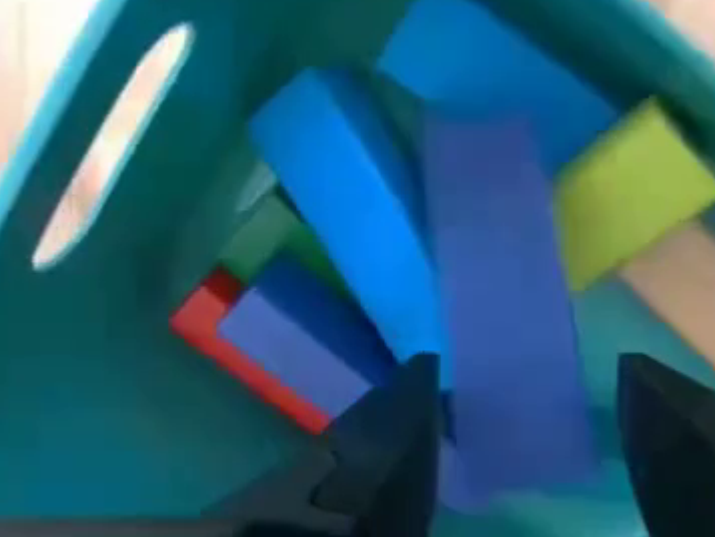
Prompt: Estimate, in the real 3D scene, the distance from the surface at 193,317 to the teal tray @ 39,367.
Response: about 4.3 cm

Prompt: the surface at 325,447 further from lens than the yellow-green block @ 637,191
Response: nope

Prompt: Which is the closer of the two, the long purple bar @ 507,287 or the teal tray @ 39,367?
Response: the long purple bar

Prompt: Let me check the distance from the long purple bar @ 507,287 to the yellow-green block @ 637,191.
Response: about 4.0 cm

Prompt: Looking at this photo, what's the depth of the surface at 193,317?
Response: about 17.1 cm

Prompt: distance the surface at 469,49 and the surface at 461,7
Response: about 0.9 cm

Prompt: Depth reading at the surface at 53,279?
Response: about 12.6 cm

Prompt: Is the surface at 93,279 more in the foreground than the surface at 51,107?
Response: nope

